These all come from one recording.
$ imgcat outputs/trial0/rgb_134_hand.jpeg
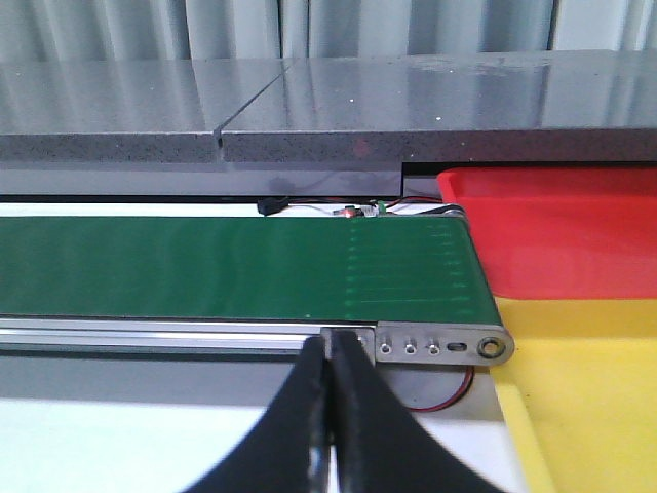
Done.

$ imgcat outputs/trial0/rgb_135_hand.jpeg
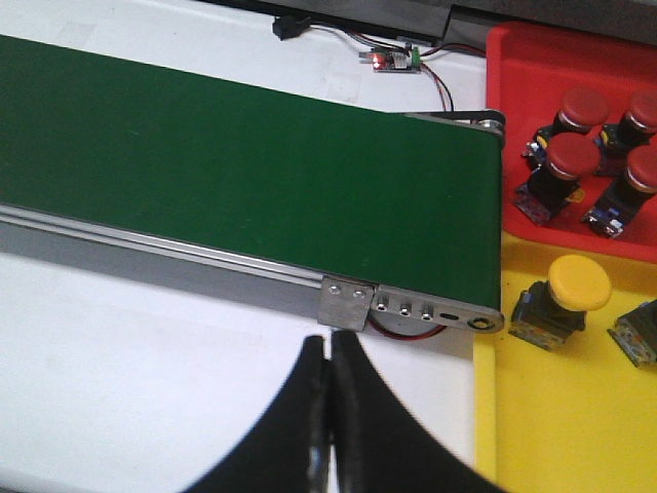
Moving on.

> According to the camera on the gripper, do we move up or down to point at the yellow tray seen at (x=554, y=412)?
down
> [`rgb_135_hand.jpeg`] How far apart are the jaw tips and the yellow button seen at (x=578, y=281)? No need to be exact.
25 cm
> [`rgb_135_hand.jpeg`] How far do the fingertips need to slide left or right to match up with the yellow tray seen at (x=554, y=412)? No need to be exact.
right: 15 cm
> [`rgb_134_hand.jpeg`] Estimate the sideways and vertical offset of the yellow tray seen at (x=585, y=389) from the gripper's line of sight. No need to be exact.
right: 17 cm and down: 15 cm
